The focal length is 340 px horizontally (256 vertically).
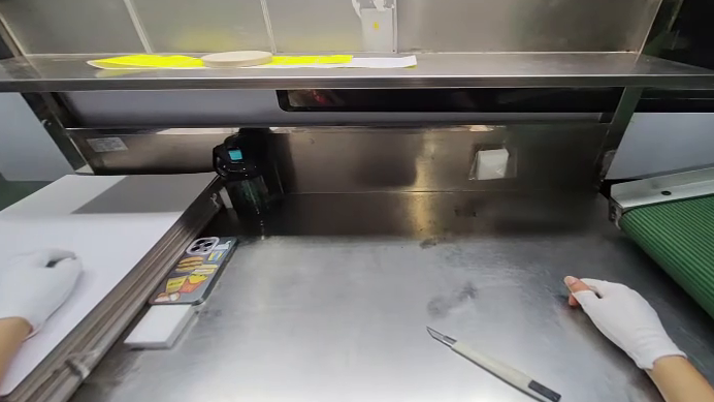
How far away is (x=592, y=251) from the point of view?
2.046 feet

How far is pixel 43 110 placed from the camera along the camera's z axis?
2.416ft

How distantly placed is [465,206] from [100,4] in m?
0.83

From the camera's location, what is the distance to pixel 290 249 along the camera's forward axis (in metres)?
0.69

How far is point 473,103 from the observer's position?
1247 millimetres

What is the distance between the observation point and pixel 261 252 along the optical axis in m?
0.69

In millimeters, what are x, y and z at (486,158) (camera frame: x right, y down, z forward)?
(276, -116, 684)

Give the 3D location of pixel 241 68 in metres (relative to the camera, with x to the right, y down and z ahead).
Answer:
(-0.174, -0.260, 0.486)

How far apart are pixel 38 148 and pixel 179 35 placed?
0.51 meters

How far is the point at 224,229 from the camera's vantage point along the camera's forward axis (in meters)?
0.85

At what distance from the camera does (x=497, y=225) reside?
2.390ft

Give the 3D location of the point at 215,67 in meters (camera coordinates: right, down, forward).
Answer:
(-0.211, -0.261, 0.488)

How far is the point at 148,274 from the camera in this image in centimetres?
60.3

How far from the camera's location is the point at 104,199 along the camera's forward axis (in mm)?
3297
